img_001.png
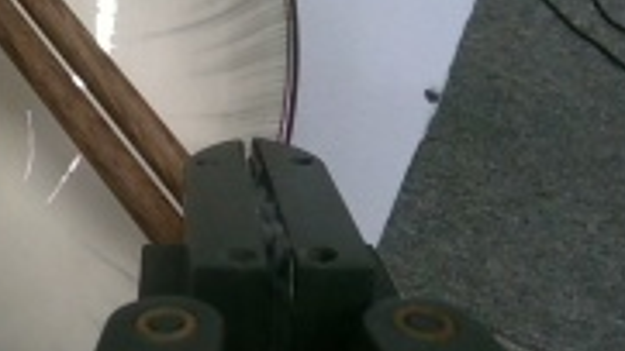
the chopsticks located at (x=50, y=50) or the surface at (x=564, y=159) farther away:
surface at (x=564, y=159)
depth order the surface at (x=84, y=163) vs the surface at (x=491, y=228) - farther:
surface at (x=491, y=228)
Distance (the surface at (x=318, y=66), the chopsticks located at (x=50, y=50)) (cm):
6.8
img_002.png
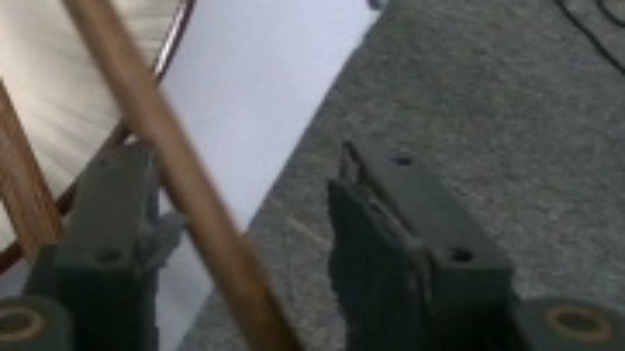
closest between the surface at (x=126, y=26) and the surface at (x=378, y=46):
surface at (x=126, y=26)
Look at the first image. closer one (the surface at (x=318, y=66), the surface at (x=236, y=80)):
surface at (x=236, y=80)
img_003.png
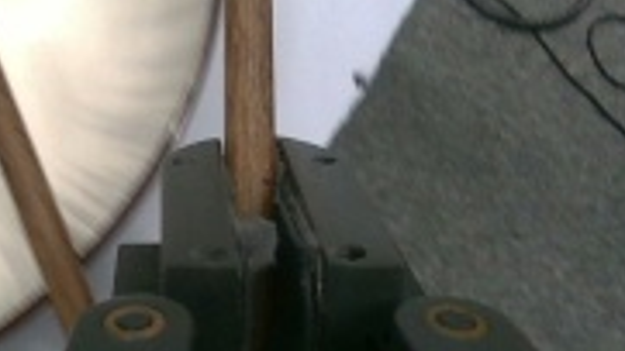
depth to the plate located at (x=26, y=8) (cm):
15.5
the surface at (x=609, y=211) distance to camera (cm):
90.7
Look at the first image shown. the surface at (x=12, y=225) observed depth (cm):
14.4
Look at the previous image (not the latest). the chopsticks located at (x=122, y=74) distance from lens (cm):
9.5
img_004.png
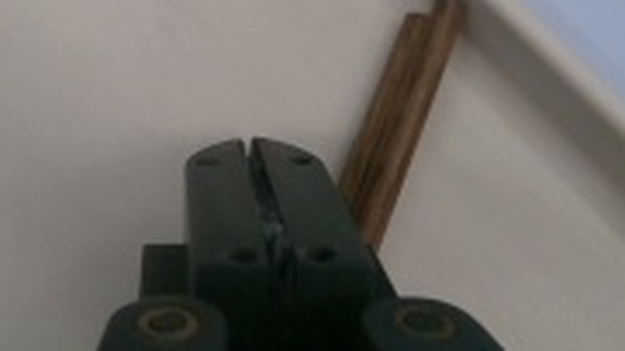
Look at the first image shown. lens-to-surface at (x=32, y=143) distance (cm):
14.6
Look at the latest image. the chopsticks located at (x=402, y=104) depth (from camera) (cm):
11.2
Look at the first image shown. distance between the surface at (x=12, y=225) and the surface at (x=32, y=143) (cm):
1.7
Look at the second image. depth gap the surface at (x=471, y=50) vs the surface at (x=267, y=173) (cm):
70.6
